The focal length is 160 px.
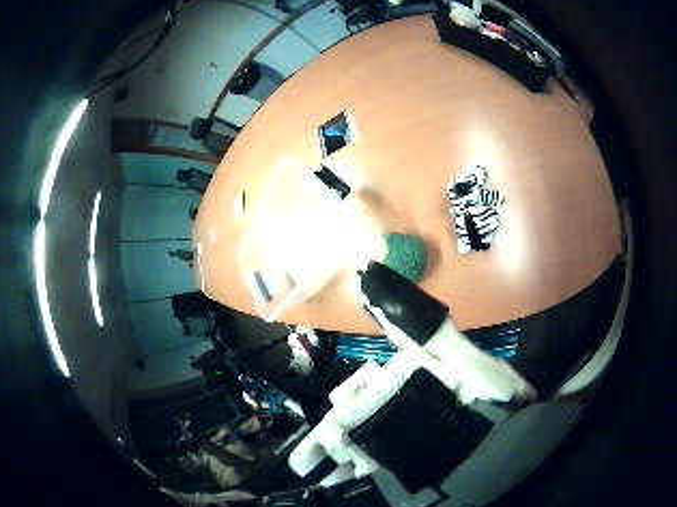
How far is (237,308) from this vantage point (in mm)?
1044

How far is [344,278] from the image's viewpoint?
502 millimetres

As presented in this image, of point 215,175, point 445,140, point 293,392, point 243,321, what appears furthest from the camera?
point 243,321

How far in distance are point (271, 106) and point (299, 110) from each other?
1.142 feet

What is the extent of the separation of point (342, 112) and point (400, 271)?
0.561m

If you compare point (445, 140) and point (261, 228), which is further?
point (261, 228)

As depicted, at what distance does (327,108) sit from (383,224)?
0.515m

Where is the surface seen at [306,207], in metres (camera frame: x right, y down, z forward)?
(-0.105, -0.151, 0.510)

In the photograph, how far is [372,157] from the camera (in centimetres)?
41.6

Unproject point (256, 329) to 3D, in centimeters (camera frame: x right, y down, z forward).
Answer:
(-142.5, 135.4, 251.5)

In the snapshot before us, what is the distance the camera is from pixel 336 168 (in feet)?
1.600

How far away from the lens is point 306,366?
1.224 meters

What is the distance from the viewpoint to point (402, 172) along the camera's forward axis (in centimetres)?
37.5

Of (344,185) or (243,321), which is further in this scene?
(243,321)

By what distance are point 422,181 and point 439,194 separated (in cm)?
5.3

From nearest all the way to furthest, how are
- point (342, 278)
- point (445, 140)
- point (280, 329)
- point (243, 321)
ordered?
point (445, 140) < point (342, 278) < point (280, 329) < point (243, 321)

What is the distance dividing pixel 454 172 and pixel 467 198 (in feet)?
0.394

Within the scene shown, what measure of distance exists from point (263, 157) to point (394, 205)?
0.756m

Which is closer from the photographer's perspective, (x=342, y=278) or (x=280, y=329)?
(x=342, y=278)

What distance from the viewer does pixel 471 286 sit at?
12.01 inches

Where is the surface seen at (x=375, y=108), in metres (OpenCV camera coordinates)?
(0.117, -0.454, 0.389)

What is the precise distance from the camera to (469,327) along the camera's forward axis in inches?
12.05

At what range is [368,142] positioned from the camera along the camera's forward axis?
0.418 meters
